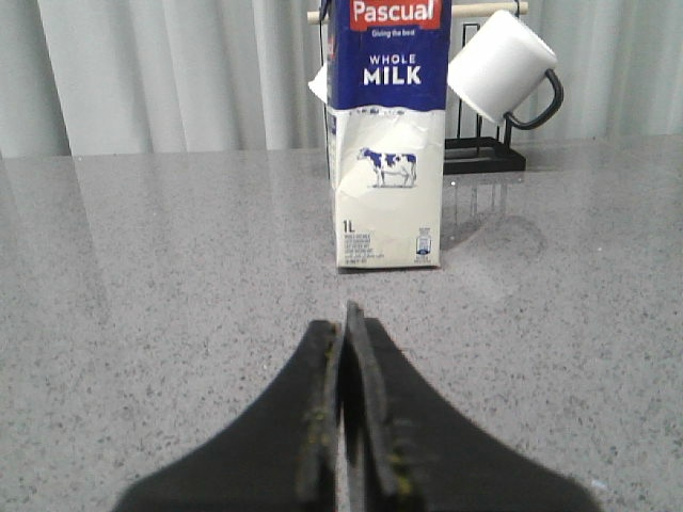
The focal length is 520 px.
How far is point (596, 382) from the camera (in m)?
0.248
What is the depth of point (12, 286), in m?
0.378
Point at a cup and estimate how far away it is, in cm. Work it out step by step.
Location: (504, 63)
Edges: (470, 41), (553, 114)
Apparent size = √((553 - 470)² + (114 - 41)²) = 111 px
Physical size ≈ 11.4 cm
Depth = focal length · physical size / apparent size = 520 · 11.4 / 111 = 53.4 cm
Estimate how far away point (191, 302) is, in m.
0.343
